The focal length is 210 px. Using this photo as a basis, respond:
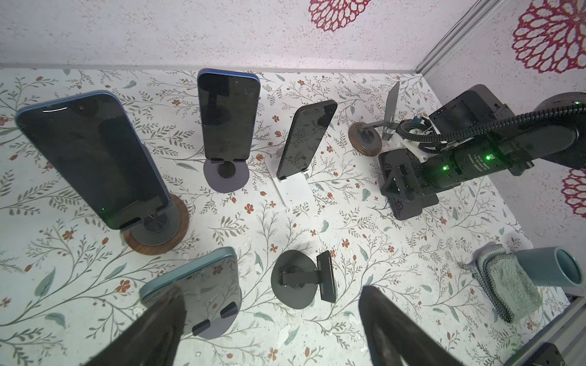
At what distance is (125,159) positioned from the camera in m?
0.216

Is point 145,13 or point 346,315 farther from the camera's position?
point 145,13

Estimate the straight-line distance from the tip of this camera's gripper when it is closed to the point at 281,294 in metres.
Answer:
0.268

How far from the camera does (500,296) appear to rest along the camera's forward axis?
42.8 centimetres

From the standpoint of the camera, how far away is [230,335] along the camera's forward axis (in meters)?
0.298

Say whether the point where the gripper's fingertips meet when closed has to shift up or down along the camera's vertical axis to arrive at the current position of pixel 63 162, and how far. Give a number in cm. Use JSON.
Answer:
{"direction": "up", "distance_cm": 6.7}

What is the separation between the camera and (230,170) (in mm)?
390

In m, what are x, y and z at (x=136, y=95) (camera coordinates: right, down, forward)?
(-0.275, -0.159, 0.406)

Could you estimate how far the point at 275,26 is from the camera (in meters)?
0.479

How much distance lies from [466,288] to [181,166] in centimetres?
62.4

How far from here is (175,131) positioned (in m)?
0.399

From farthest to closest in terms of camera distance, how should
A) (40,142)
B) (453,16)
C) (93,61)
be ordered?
1. (453,16)
2. (93,61)
3. (40,142)

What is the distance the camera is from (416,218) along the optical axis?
467 mm

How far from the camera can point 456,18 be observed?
615mm

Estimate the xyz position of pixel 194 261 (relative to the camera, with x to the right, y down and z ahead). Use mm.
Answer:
(-60, 56, 152)

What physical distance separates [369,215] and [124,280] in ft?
1.461

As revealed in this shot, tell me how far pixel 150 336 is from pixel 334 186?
0.412 m

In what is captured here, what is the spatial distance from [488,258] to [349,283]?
36.7 cm

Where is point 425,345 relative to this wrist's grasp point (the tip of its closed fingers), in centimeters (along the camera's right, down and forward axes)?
(4.8, -0.3, -3.0)

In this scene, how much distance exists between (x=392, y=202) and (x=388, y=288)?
17.1 centimetres

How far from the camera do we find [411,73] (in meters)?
0.739

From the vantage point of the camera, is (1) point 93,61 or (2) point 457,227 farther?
(2) point 457,227

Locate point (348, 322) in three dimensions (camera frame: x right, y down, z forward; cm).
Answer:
(12.3, 22.3, 34.5)

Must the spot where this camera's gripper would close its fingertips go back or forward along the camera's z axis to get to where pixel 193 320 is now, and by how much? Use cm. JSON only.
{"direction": "forward", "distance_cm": 13.1}

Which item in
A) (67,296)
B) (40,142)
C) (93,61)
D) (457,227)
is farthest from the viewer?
(457,227)

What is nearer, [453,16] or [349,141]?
[349,141]

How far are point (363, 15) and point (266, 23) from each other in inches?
10.17
